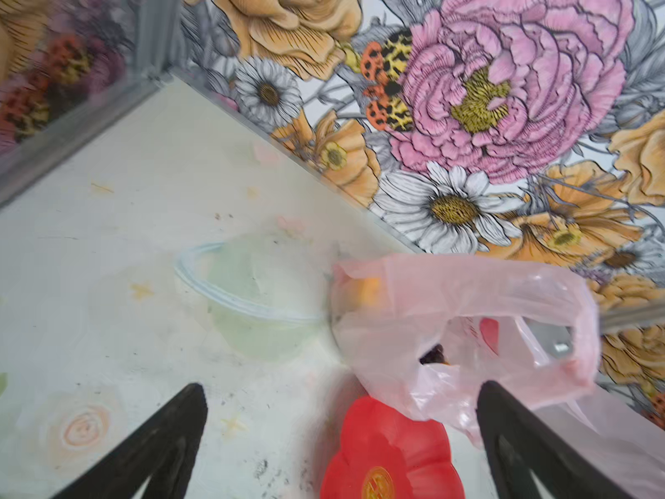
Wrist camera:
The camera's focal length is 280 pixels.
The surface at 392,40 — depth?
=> 0.417 m
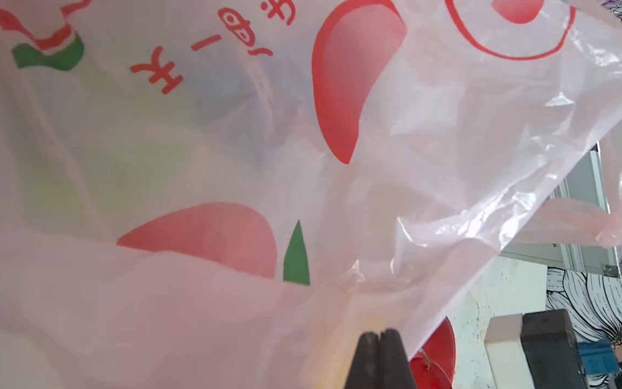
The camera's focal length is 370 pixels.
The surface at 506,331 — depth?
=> 0.193 m
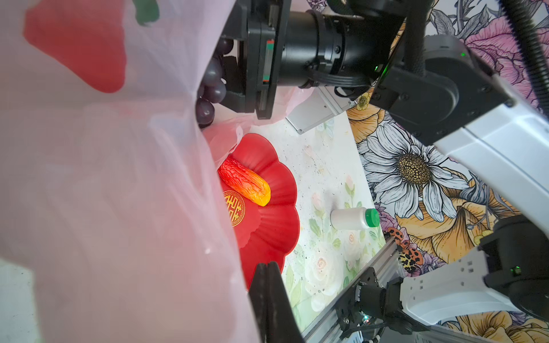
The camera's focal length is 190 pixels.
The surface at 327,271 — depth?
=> 0.460 m
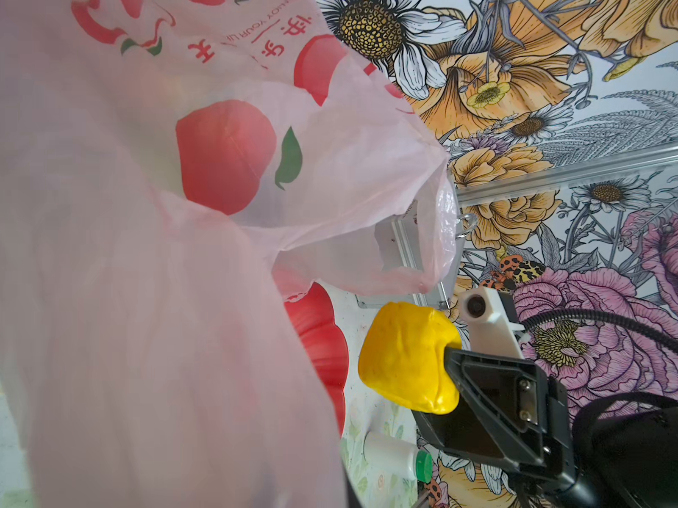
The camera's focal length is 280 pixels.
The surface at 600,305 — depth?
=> 0.695 m
